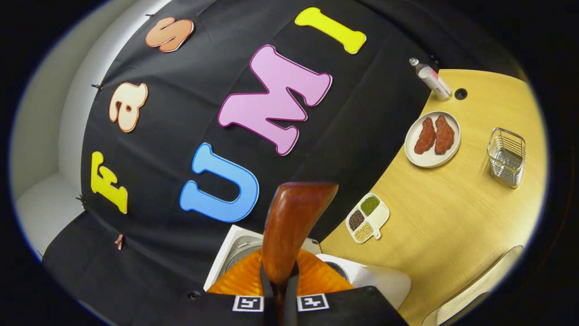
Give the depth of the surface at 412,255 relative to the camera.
12.3 inches, roughly.
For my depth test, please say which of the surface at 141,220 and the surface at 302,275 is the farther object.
The more distant is the surface at 141,220.
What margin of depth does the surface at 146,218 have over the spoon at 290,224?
Approximately 17.6 inches.
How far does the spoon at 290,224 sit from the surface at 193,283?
34.0 inches or so.
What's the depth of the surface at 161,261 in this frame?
About 20.6 inches from the camera.
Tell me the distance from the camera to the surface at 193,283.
Roughly 21.8 inches from the viewpoint.
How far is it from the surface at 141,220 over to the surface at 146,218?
approx 1.2 inches
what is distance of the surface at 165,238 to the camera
Around 21.6 inches.
